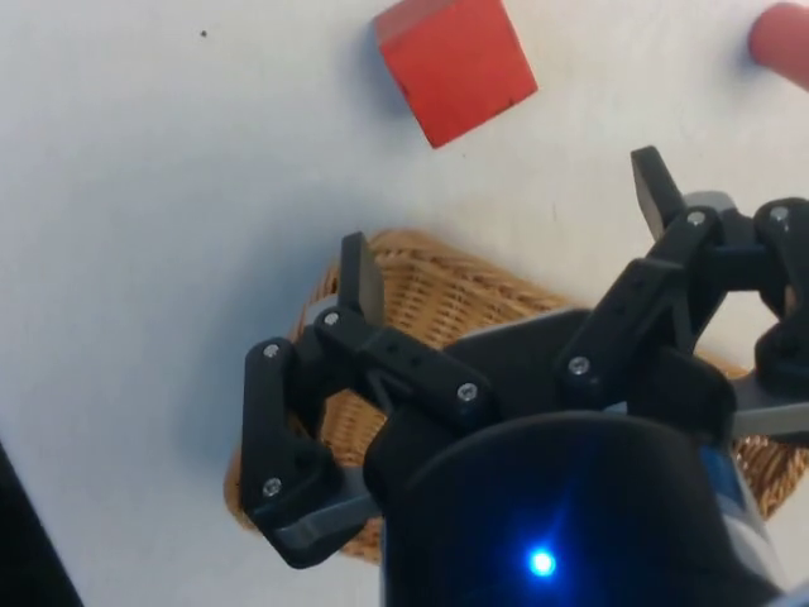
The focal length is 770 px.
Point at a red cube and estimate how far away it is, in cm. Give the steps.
Location: (455, 63)
Edges: (398, 86), (513, 24)
Apparent span = sqrt((513 - 398)^2 + (86 - 24)^2) = 131 px
Physical span ≈ 5.0 cm
Depth = focal length * physical span / apparent span = 770 * 5.0 / 131 = 29.4 cm
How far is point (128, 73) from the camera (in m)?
0.351
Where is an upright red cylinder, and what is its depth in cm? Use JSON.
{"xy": [781, 37], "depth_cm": 33.9}
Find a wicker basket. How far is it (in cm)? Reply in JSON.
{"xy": [430, 290], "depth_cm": 40.7}
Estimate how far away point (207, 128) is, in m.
0.367
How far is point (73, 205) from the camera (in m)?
0.383
